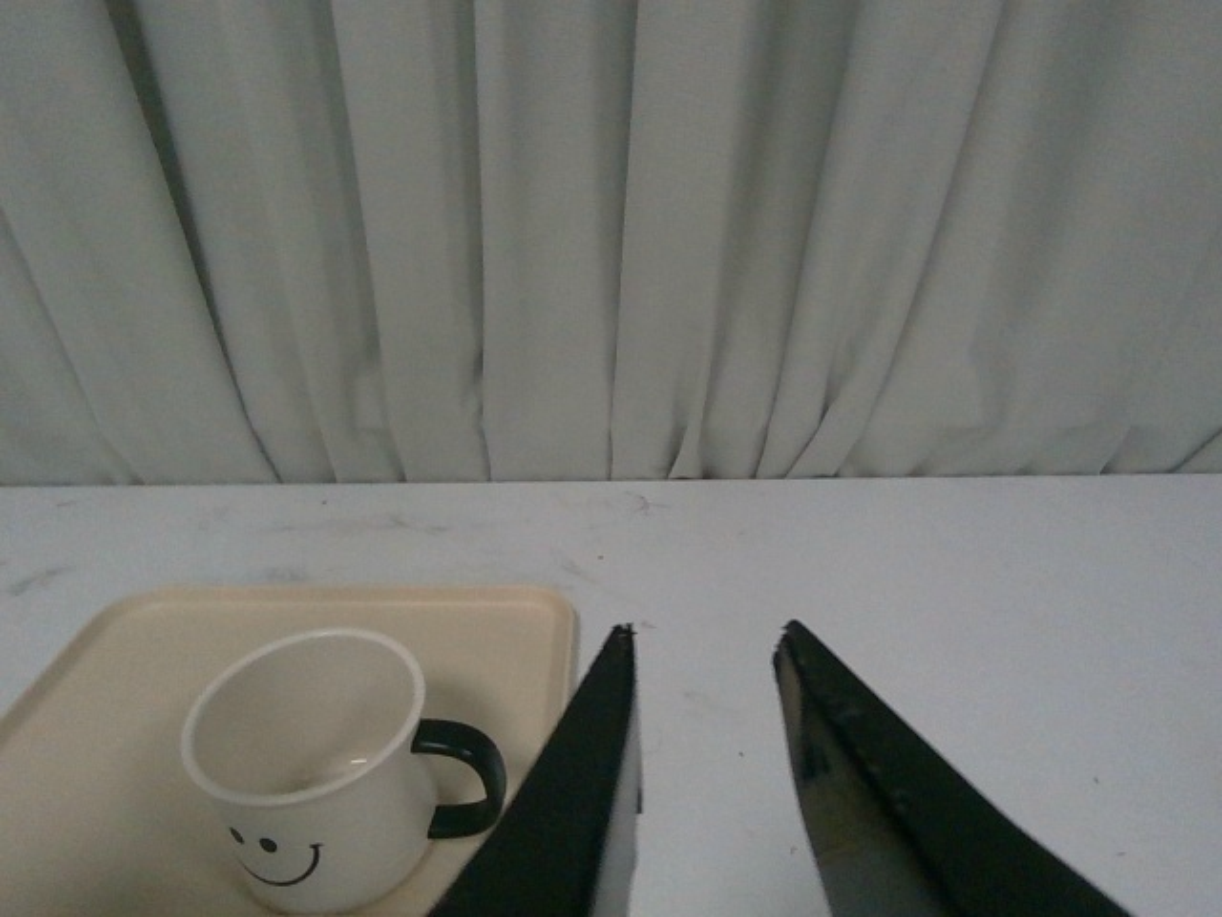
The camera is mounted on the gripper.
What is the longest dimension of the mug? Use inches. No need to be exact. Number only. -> 5
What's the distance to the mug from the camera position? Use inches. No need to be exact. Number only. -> 14
